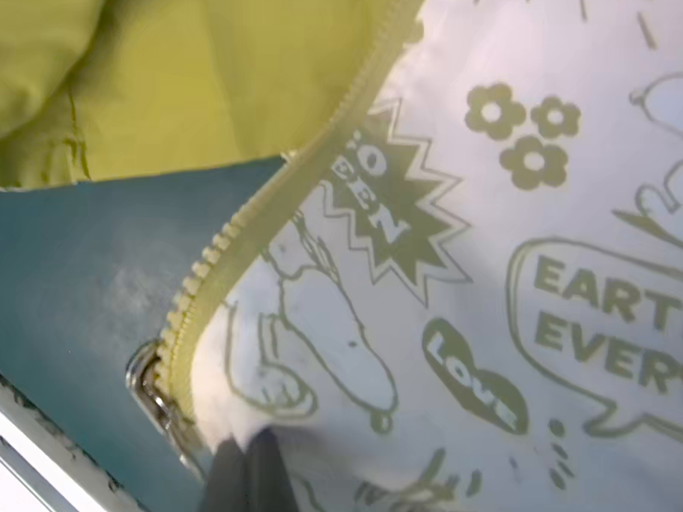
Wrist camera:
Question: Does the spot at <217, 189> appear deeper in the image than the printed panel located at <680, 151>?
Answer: yep

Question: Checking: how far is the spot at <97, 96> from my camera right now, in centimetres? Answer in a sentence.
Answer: The spot at <97, 96> appears at a camera distance of 20.0 cm.

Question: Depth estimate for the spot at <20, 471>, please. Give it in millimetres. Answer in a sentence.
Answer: Along the camera's viewing axis, the spot at <20, 471> is 230 mm out.

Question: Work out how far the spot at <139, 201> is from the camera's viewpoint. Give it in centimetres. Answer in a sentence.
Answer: The spot at <139, 201> has a depth from the camera of 21.2 cm.

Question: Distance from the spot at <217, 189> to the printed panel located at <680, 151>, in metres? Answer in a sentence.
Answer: A string stretched from the printed panel located at <680, 151> to the spot at <217, 189> would measure 0.148 m.

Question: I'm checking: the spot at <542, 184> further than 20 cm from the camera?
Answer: nope

